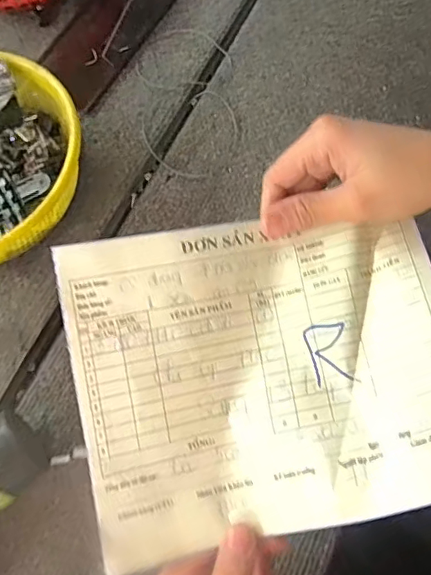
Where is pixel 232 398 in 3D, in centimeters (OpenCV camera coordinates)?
(1.0, 5.9, 27.8)

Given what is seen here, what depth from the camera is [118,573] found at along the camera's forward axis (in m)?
0.256

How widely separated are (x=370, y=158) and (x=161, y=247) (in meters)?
0.117

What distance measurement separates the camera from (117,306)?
10.66 inches

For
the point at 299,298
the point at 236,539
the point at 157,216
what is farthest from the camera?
the point at 157,216

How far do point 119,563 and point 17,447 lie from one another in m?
0.132

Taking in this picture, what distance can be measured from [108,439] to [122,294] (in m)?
0.073

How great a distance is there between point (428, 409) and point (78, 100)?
1.370ft

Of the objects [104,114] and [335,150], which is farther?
[104,114]

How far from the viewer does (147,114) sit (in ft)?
1.597

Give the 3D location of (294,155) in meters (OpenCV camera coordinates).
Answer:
(0.043, -0.071, 0.270)

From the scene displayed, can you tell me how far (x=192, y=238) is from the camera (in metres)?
0.277

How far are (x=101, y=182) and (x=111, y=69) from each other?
0.422 feet

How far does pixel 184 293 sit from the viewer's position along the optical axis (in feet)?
0.907

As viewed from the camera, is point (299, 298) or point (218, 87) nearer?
point (299, 298)

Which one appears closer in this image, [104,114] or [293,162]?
[293,162]

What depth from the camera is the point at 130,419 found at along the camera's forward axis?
0.271 meters

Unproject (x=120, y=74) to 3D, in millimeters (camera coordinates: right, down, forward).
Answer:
(-90, -207, 504)

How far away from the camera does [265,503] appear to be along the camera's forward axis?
0.260 meters

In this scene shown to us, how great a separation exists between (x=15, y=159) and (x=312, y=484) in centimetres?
35.7

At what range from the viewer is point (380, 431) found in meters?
0.245

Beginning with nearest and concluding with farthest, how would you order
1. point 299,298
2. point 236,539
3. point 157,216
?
1. point 236,539
2. point 299,298
3. point 157,216

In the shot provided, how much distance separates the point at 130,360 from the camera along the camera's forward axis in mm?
272
